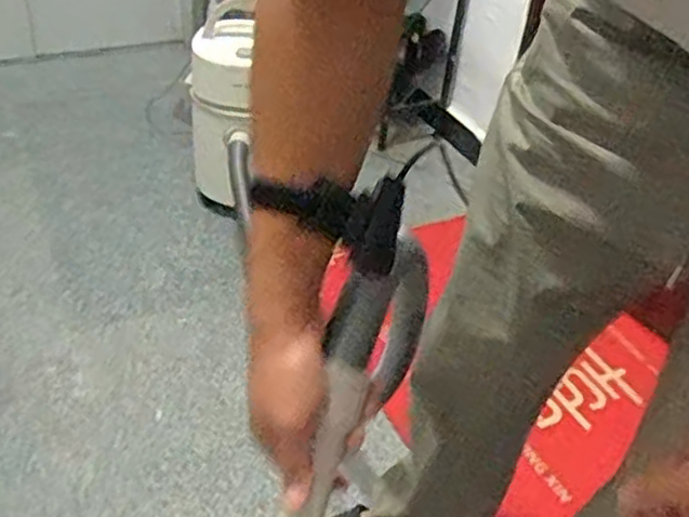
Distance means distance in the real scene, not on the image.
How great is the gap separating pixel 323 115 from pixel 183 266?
1073 mm

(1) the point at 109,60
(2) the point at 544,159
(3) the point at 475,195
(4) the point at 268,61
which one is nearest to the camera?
(4) the point at 268,61

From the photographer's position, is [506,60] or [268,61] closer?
[268,61]

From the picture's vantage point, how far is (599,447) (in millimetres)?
1316

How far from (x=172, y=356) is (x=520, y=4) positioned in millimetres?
1038

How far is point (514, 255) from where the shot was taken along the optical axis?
0.648m

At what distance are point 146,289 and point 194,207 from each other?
0.880ft

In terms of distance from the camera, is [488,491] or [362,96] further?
[488,491]

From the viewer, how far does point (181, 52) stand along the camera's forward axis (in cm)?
229.3

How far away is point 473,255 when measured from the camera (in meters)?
0.699

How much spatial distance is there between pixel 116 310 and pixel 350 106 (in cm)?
102.9

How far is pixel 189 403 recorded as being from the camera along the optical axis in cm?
124.7

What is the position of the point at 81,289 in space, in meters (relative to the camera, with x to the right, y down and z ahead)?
(-0.506, 0.059, 1.446)

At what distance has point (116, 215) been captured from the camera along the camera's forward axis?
165.0 centimetres

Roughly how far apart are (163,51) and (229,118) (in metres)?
0.843

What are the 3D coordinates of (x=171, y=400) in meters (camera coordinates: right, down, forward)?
(-0.286, 0.235, 1.249)

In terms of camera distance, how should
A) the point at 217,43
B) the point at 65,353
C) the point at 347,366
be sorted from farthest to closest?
the point at 217,43 > the point at 65,353 > the point at 347,366

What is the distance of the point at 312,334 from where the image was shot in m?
0.504

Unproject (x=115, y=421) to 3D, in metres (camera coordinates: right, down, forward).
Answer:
(-0.368, 0.261, 1.211)

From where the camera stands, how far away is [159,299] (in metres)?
1.444

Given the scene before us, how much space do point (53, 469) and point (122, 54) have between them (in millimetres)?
1428

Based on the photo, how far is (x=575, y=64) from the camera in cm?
56.1

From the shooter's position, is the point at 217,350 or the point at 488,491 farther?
the point at 217,350
